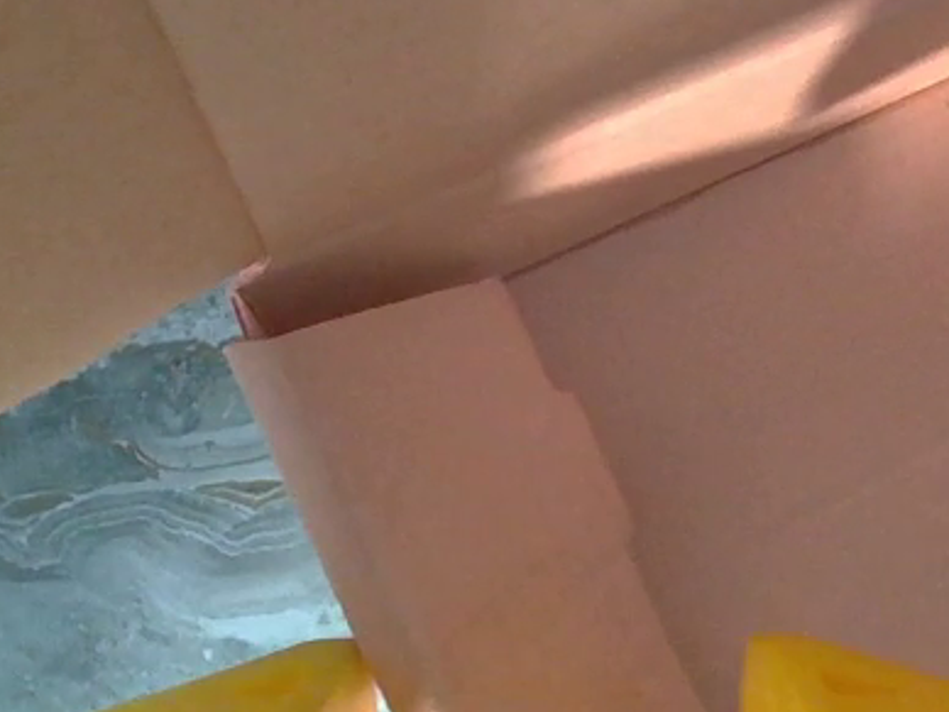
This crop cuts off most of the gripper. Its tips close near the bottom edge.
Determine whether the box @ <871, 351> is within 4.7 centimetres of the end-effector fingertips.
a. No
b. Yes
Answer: a
